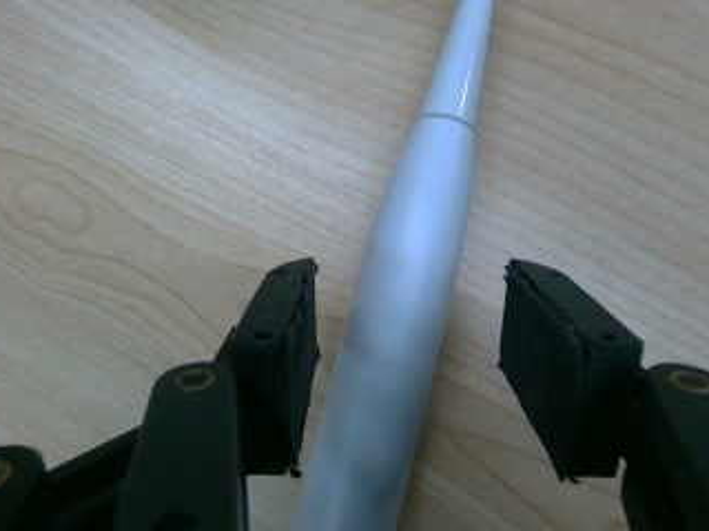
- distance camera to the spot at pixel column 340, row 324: 139 mm.
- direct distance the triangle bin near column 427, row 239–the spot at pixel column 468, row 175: No triangle bin in this image.
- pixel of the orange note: Orange note not found.
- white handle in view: 1.
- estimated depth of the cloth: No cloth in this image.
